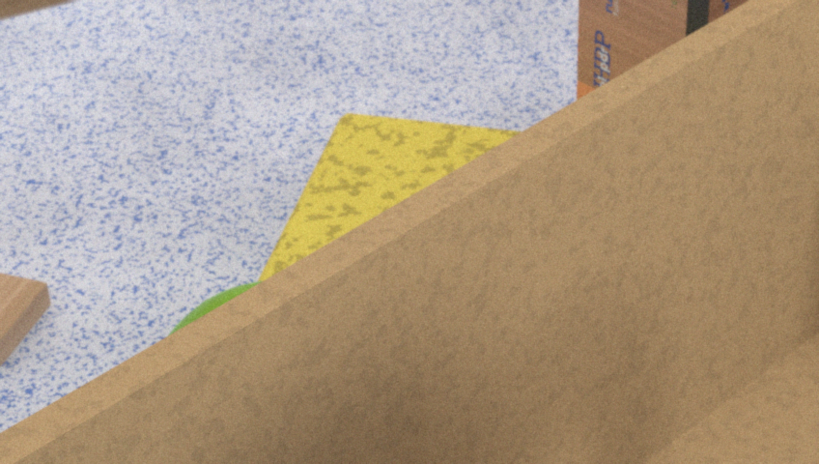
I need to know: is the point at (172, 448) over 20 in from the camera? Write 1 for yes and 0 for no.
0
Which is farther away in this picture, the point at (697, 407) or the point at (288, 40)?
The point at (288, 40).
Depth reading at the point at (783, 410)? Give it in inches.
20.1 in.
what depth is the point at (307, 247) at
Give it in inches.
20.4 in.
